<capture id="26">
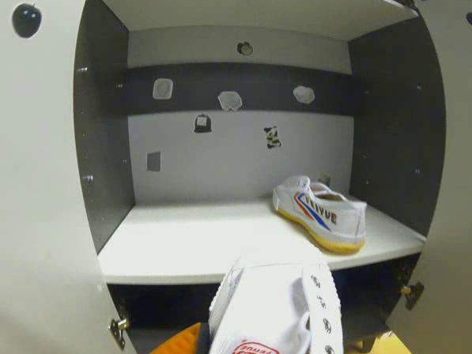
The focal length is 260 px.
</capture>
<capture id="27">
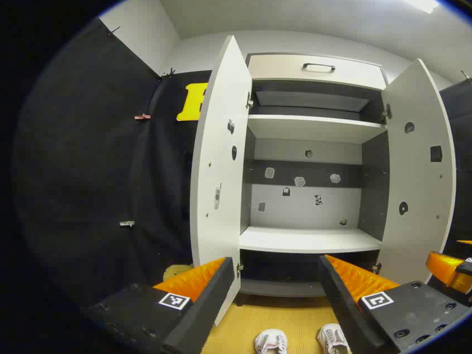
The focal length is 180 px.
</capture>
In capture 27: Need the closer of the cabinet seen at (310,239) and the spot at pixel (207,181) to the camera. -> the spot at pixel (207,181)
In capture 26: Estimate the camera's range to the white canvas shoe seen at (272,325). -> 10.2 centimeters
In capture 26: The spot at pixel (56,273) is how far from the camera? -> 14.9 centimeters
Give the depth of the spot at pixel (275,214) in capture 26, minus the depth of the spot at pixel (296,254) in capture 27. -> -24.1 centimeters
